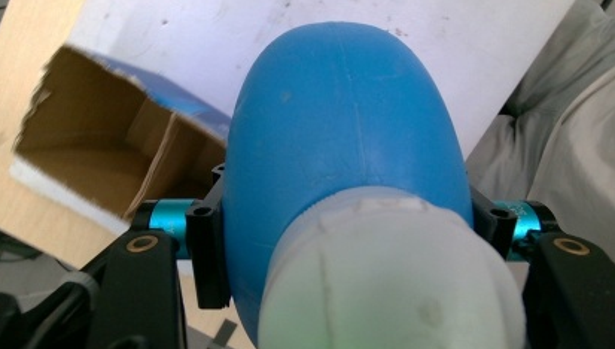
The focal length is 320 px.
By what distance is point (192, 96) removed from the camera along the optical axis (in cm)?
38.4

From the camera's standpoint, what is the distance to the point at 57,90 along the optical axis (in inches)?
10.34

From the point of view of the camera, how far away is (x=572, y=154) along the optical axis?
1.570 ft

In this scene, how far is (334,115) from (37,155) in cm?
31.4

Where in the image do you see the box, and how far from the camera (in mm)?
[102,154], 356 mm

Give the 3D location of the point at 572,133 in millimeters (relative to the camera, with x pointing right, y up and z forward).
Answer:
(402, 62, 488)

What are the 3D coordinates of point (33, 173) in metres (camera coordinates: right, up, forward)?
(-0.361, 0.001, 0.422)

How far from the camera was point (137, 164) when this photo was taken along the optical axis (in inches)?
15.25

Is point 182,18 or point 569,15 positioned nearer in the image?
point 182,18

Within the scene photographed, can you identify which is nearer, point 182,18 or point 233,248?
point 233,248

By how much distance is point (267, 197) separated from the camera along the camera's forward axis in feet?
0.283

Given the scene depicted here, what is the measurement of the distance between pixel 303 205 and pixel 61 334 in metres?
0.061

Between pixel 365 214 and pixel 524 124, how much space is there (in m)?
0.617

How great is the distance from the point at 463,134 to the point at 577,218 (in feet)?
0.709

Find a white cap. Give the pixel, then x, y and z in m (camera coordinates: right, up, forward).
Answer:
(386,288), at (0.014, -0.020, 0.057)

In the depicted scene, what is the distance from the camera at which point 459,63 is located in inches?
15.67

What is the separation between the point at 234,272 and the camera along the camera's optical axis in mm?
93

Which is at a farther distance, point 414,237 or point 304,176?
point 304,176

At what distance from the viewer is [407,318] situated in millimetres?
55
